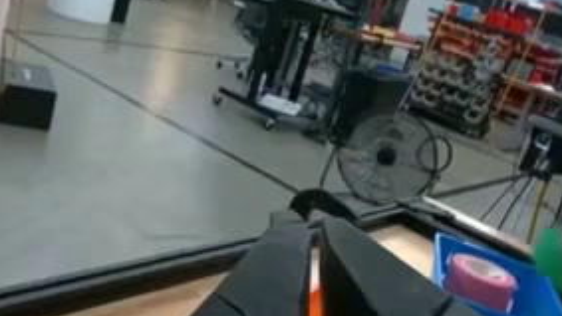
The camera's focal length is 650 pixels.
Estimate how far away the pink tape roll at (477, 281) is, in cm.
55.6
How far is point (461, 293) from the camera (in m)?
0.578
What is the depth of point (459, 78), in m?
4.171
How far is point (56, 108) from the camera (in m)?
3.055
